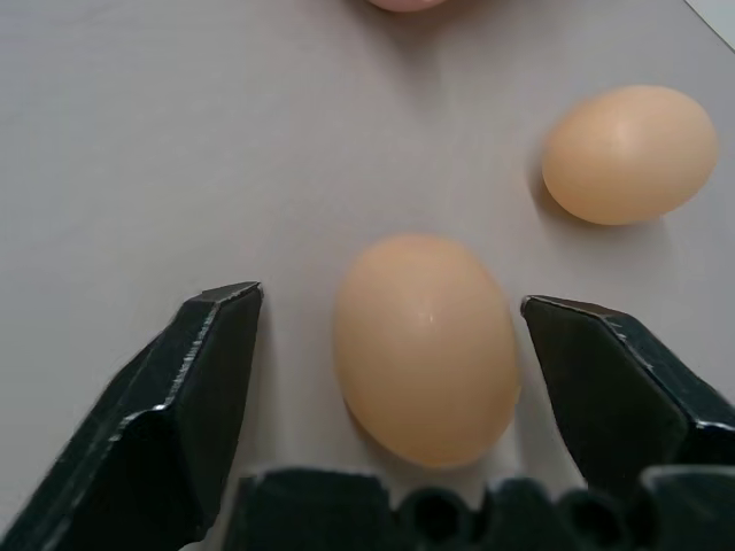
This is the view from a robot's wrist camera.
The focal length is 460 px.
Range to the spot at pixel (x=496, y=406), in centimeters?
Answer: Approximately 8.8 cm.
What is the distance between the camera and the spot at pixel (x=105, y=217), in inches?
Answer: Approximately 4.2 in.
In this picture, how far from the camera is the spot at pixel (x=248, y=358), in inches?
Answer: Approximately 3.4 in.
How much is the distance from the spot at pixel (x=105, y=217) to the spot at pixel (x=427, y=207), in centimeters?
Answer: Approximately 8.3 cm.
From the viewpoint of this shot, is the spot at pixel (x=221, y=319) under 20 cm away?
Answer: Yes.
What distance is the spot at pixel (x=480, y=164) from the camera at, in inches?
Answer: Approximately 5.5 in.
